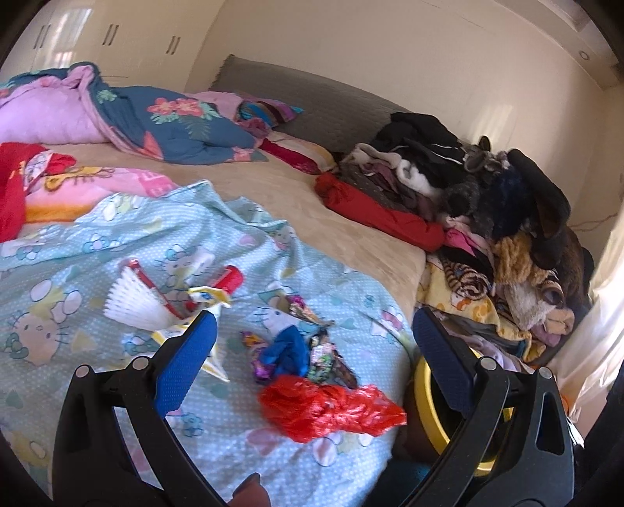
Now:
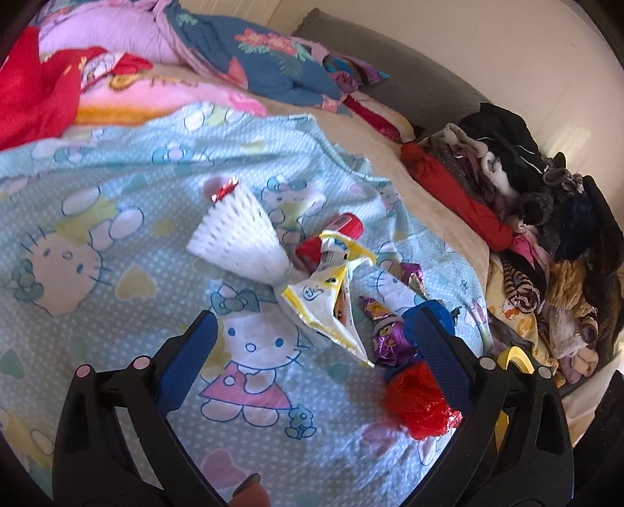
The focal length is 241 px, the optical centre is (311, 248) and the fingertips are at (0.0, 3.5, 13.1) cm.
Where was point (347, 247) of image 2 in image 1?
[213, 296]
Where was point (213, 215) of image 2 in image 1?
[114, 292]
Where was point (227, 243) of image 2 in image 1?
[126, 309]
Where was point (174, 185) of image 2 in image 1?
[98, 271]
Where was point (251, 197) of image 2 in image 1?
[132, 278]
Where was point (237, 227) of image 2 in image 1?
[129, 298]
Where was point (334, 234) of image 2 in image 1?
[201, 289]
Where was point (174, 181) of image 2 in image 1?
[98, 267]
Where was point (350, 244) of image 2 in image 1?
[218, 293]
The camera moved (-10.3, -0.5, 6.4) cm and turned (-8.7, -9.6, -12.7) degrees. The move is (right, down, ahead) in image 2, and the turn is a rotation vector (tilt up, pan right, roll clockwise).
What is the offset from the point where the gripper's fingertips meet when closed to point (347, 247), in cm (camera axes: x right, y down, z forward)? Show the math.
Match in image 1: (213, 296)
Lens distortion: too large to triangulate
Depth: about 20.1 cm
Right of the camera = (x - centre x) * depth / focal length = (347 - 311) * 20.1 / 241 = 3.0 cm
Down from the camera = (y - centre y) * depth / focal length = (247 - 248) * 20.1 / 241 = -0.1 cm
From the fingertips = (right, down, depth) - fingertips = (3.0, -0.1, 20.1) - (0.0, 3.5, 13.1) = (3.0, -3.6, 7.0) cm
Between the fingers? no
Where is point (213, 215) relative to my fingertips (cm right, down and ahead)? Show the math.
Match in image 1: (114, 292)
Lens distortion: too large to triangulate
Depth: about 14.0 cm
Right of the camera: about -6.1 cm
Down from the camera: about -2.0 cm
From the fingertips = (right, down, depth) - fingertips = (-6.1, -2.0, 14.0) - (0.0, 3.5, 13.1) = (-6.1, -5.5, 0.9) cm
Between the fingers? no
